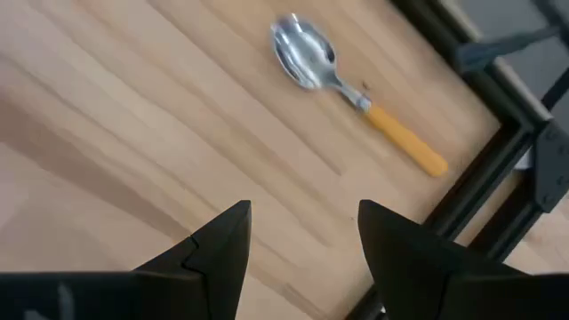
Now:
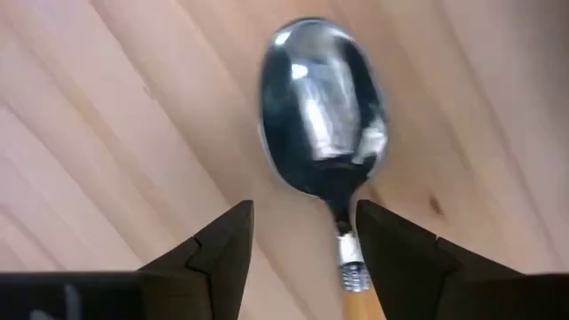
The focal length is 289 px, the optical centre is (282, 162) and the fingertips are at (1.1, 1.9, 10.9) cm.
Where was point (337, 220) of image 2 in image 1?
[337, 89]
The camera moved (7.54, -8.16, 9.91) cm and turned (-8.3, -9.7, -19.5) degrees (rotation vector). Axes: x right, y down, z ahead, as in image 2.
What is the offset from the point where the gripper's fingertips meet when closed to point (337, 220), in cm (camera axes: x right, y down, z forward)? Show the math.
Same point in image 1: (337, 89)
Lens distortion: small
With the camera's turn undone = (337, 89) rotated by (8.3, 9.7, 19.5) degrees = (424, 72)
Disparity in y = 72 − 220 = -148 px
Pixels from centre = 72 − 162 = -90 px
Depth = (focal length × move down − pixels from centre × move ahead) / disparity = (289 × (-8.16) − (-90) × 9.91) / (-148) = (-2358.24 − (-891.9)) / (-148) = -1466.34 / (-148) = 9.9 cm
Right of the camera = (x − centre x) × depth / focal length = (337 − 282) × 9.9 / 289 = 1.9 cm
Down from the camera = (y − centre y) × depth / focal length = (220 − 162) × 9.9 / 289 = 2.0 cm
Offset = (right, down, depth) − fingertips = (1.9, 2.0, 9.9) − (1.1, 1.9, 10.9) = (0.8, 0.1, -1.0) cm
Between the fingers? yes
